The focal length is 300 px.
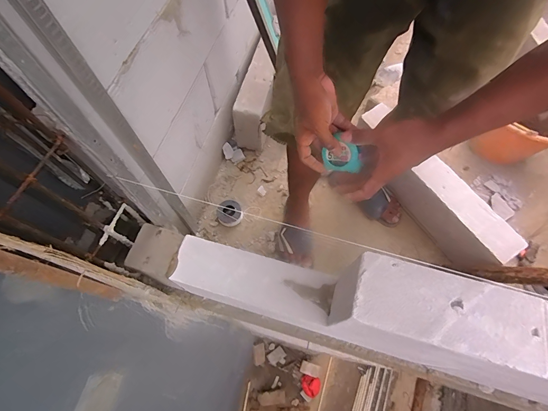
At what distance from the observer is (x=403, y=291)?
0.416 m

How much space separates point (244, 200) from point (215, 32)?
0.546 meters

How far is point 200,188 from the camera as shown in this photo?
1.038m

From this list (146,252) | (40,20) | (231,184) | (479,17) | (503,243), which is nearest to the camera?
(40,20)

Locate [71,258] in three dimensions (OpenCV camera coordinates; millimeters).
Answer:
(-280, 73, 414)

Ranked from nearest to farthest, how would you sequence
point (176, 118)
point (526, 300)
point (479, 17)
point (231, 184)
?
point (526, 300) < point (479, 17) < point (176, 118) < point (231, 184)

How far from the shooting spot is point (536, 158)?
121.2 cm

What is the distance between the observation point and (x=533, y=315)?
1.320 ft

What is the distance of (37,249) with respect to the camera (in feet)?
1.167

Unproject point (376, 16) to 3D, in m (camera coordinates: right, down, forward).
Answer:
(0.164, -0.303, 0.479)

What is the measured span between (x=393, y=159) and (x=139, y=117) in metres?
0.497

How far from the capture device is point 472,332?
0.390 metres

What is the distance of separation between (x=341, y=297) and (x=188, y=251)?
33.2 cm

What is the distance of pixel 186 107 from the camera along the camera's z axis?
0.807 meters

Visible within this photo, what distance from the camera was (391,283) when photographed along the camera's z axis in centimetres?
42.0

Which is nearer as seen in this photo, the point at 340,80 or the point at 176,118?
the point at 340,80

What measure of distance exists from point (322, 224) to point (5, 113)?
90.0cm

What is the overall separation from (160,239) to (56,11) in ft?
1.385

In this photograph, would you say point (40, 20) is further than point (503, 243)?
No

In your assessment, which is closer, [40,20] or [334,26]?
[40,20]

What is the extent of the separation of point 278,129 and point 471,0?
1.375ft

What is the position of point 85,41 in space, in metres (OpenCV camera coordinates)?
(-0.280, -0.244, 0.444)

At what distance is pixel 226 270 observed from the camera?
2.093 ft
